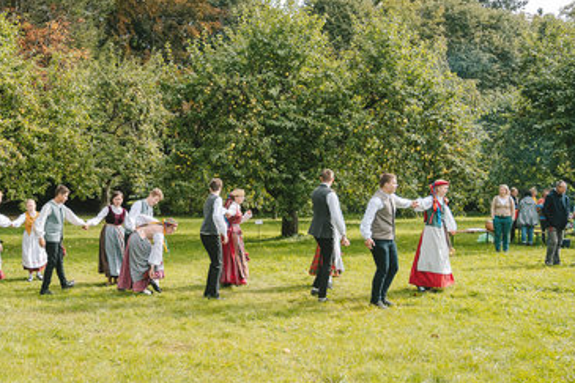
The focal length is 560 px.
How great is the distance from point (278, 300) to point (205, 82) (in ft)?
43.3

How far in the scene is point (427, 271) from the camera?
467 inches

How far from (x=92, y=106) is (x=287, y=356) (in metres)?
21.5

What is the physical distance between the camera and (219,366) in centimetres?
662

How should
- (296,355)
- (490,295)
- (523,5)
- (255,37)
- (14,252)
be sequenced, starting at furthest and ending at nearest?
1. (523,5)
2. (255,37)
3. (14,252)
4. (490,295)
5. (296,355)

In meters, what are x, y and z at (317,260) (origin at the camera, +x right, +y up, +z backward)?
(0.60, -1.50, -12.55)

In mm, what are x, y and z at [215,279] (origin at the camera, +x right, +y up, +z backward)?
(-1456, -1735, -11009)

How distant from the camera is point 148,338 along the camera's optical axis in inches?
309

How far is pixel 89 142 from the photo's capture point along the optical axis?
24691 millimetres

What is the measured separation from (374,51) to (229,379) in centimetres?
1860

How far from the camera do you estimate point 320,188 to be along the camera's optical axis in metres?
11.2

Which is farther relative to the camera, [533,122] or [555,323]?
[533,122]

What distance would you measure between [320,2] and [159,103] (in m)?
23.3

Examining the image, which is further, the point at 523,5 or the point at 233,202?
the point at 523,5

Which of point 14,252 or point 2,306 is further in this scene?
point 14,252

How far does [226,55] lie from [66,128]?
741 cm

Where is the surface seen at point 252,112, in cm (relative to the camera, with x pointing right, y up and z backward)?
(-136, 298, -2103)

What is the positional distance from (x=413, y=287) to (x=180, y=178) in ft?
41.6

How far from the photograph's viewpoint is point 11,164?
1809 cm

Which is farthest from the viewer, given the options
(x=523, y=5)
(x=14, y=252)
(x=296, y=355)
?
(x=523, y=5)

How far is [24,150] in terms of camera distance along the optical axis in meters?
20.4

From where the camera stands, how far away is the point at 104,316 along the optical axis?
9.18 metres

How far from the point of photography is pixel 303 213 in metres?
24.1
